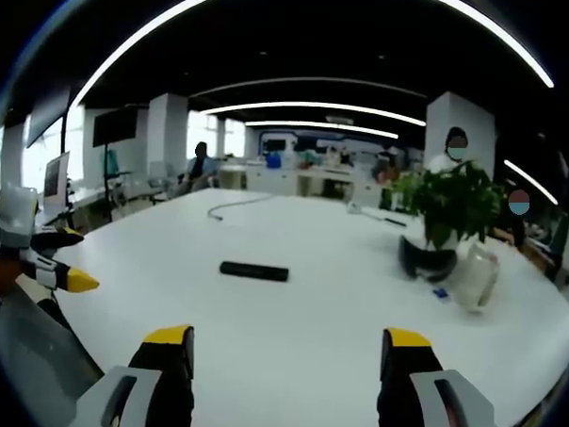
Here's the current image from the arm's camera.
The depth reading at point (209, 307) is 29.8cm.
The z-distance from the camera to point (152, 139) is 294.5cm.
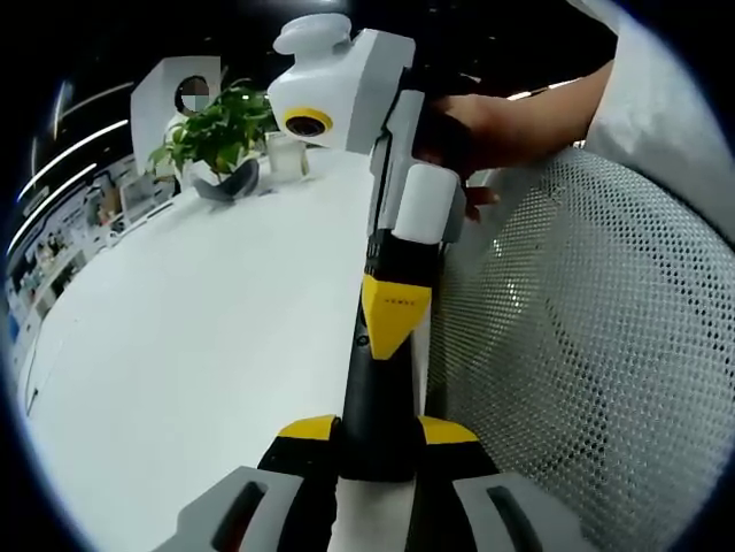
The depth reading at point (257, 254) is 27.5cm.
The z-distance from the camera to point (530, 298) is 11.9cm.
